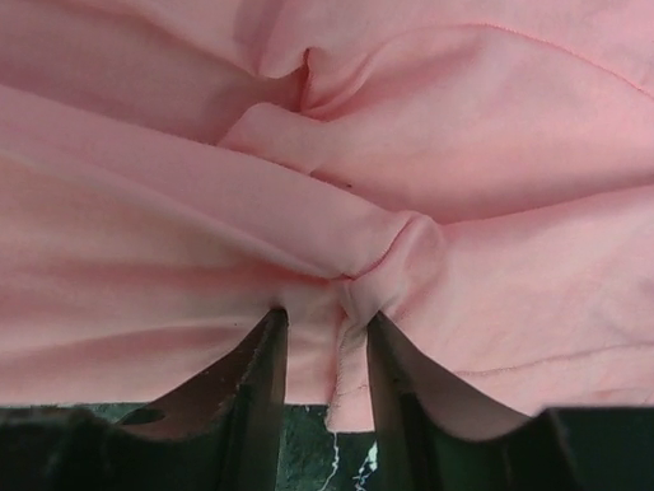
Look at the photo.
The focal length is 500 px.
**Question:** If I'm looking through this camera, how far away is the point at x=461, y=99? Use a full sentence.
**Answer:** Looking through the camera, the point at x=461, y=99 is about 13.1 centimeters away.

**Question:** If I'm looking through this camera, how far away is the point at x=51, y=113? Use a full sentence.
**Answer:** Looking through the camera, the point at x=51, y=113 is about 10.0 centimeters away.

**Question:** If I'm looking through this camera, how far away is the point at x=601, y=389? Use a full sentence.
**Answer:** Looking through the camera, the point at x=601, y=389 is about 21.7 centimeters away.

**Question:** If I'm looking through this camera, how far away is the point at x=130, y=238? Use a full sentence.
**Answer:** Looking through the camera, the point at x=130, y=238 is about 12.0 centimeters away.

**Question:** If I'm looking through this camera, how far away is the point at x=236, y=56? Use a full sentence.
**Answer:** Looking through the camera, the point at x=236, y=56 is about 11.3 centimeters away.

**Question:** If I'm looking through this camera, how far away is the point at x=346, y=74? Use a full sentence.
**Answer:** Looking through the camera, the point at x=346, y=74 is about 11.8 centimeters away.

